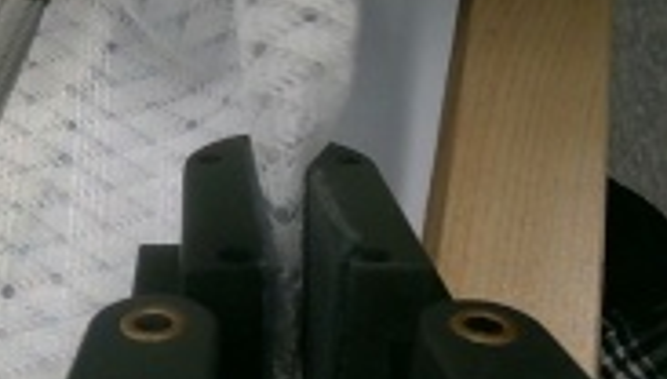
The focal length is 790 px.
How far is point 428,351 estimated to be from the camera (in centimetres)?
7.2

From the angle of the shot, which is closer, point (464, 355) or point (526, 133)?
point (464, 355)

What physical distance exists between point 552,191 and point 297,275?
67mm

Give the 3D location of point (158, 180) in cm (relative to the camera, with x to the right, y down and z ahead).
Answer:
(-3.2, -0.2, 14.0)

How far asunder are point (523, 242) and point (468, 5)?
5.5 cm

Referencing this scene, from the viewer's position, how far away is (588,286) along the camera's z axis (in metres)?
0.142

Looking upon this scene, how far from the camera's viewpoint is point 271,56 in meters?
0.113

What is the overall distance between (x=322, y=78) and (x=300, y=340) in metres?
0.037

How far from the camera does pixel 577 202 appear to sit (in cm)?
15.1

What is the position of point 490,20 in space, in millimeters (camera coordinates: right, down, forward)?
(31, -34, 170)

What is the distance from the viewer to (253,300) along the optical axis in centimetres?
8.2

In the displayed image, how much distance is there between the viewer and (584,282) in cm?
14.2

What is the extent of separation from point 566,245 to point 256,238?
76mm

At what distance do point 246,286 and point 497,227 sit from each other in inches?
2.85

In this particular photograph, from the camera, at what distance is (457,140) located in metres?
0.150

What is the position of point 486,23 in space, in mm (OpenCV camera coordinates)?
(30, -34, 169)

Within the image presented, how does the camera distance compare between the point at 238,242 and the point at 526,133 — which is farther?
the point at 526,133

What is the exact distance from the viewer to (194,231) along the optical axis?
0.088m

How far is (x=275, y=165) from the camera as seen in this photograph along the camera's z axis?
0.353ft

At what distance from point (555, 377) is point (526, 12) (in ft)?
0.386
